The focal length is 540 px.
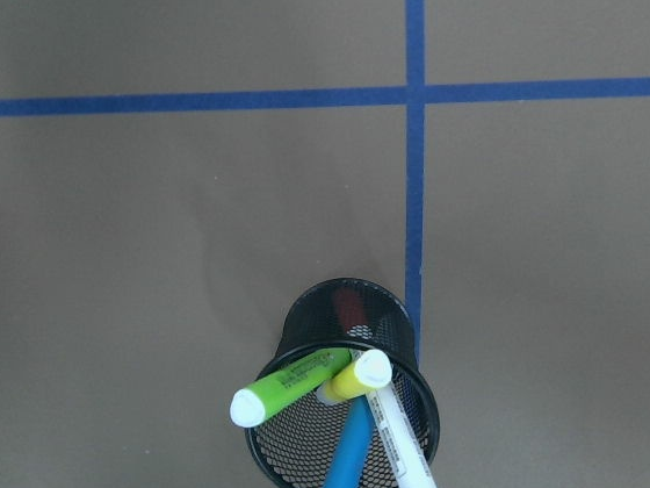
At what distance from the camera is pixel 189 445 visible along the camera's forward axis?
36.4 cm

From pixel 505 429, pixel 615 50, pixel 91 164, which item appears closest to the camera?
pixel 615 50

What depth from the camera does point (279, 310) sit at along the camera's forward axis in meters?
0.335

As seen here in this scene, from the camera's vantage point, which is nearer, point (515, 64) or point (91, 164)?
point (515, 64)

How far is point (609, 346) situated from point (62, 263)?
0.344 metres

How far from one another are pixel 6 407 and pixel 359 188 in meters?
0.285

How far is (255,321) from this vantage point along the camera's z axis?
338mm

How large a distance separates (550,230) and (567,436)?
137 millimetres

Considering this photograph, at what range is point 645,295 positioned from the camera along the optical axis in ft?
1.036

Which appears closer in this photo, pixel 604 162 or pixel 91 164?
pixel 604 162

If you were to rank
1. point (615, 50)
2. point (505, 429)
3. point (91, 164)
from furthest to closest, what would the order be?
point (505, 429), point (91, 164), point (615, 50)

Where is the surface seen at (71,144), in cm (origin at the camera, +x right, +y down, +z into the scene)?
(-15.1, -5.9, 32.0)

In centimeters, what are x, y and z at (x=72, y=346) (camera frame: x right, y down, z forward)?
(-16.6, 6.8, 35.3)

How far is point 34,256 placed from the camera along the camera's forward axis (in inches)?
13.36

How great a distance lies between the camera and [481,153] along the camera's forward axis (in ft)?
0.995

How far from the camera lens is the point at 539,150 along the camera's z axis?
0.986 feet

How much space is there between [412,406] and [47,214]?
24.6 cm

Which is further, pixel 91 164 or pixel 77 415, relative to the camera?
pixel 77 415

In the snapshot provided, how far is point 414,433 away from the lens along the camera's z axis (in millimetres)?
255

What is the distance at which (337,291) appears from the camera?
0.311 meters

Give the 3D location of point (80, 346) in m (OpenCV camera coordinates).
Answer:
(-0.161, 0.068, 0.352)

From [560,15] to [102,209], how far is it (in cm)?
28.2
